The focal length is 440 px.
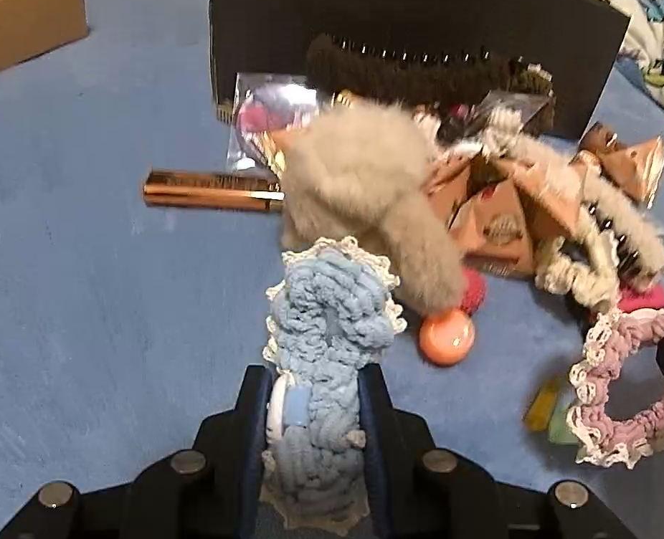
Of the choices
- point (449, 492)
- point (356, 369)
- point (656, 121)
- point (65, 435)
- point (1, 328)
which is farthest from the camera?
point (656, 121)

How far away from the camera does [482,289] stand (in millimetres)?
196

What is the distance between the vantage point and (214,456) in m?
0.078

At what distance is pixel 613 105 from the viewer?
0.413 m

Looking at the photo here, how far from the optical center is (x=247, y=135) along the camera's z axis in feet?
0.839

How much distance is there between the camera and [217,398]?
0.539 feet

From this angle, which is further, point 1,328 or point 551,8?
point 551,8

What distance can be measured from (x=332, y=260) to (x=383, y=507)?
6.9 cm

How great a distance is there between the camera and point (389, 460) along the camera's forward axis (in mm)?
78

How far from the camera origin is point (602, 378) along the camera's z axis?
141mm

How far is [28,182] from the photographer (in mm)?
224

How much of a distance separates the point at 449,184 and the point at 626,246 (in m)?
0.114

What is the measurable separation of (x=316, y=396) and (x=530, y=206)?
153 millimetres

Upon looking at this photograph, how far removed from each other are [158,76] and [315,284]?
0.294m

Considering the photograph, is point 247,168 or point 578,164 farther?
point 247,168

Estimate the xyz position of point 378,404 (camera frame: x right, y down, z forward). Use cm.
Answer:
(1.1, 3.1, 9.6)

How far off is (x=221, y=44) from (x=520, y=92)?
8.16 inches

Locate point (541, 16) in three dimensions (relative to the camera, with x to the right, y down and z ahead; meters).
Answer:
(0.147, -0.174, 0.243)

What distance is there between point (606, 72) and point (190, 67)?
1.135 ft

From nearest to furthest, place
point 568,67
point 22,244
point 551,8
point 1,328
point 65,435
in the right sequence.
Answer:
1. point 65,435
2. point 1,328
3. point 22,244
4. point 551,8
5. point 568,67

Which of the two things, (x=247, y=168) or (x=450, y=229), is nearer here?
(x=450, y=229)

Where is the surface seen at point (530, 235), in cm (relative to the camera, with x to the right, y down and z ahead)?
(10.2, -1.7, 21.1)

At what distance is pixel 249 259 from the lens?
20.8 cm
